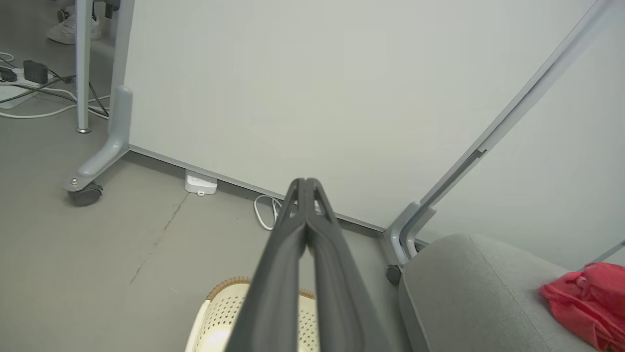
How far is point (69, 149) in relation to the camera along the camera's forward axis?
65.6 cm

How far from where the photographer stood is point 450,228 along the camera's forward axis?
95.0 cm

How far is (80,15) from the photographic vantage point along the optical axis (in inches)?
22.64

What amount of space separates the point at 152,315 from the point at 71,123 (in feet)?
2.244

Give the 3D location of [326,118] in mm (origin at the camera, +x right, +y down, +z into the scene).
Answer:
(43, -140, 660)

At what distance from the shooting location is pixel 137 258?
0.521 m

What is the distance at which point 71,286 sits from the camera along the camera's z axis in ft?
1.395

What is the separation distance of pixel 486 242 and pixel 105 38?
203.1cm

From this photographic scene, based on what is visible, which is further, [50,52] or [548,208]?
[50,52]

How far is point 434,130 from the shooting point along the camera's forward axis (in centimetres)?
69.8

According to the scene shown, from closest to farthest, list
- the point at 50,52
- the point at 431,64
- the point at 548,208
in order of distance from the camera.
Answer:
the point at 431,64 → the point at 548,208 → the point at 50,52

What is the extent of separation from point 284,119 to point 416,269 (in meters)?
0.553

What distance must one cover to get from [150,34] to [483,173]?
1043 mm

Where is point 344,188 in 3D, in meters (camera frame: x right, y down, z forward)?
(0.115, 0.068, 0.800)

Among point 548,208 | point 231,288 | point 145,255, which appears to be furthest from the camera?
point 548,208

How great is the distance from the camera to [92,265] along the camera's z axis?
1.537ft

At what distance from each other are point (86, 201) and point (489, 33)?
105.3cm

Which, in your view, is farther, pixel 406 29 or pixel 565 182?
pixel 565 182

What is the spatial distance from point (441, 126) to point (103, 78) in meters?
1.372

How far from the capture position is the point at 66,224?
1.654 feet

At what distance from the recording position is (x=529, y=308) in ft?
1.400

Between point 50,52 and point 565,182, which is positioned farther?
point 50,52

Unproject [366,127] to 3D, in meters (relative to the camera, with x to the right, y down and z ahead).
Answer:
(0.159, -0.117, 0.682)
